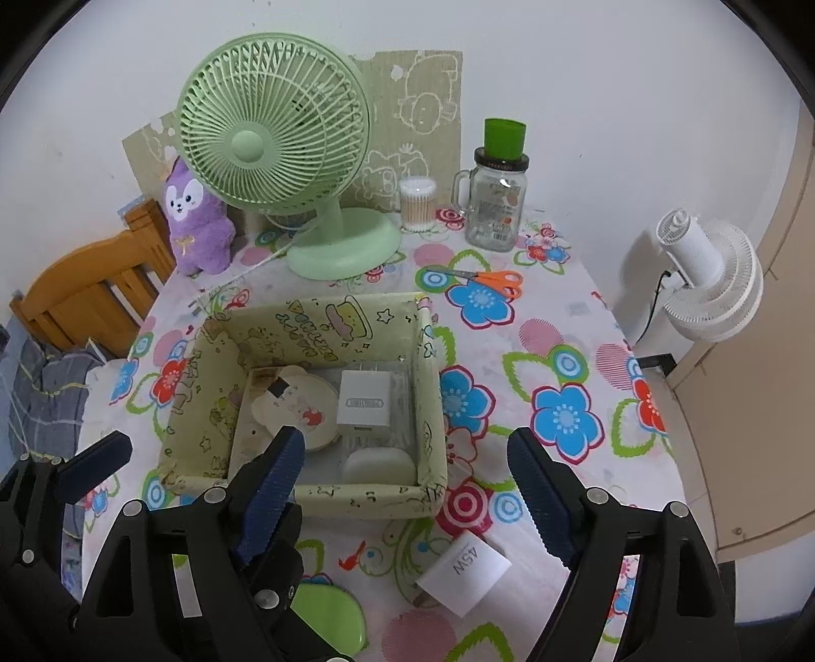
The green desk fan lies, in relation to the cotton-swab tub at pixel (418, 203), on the left side of it in the image.
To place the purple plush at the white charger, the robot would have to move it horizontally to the right in the image.
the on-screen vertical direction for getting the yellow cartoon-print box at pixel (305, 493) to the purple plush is up
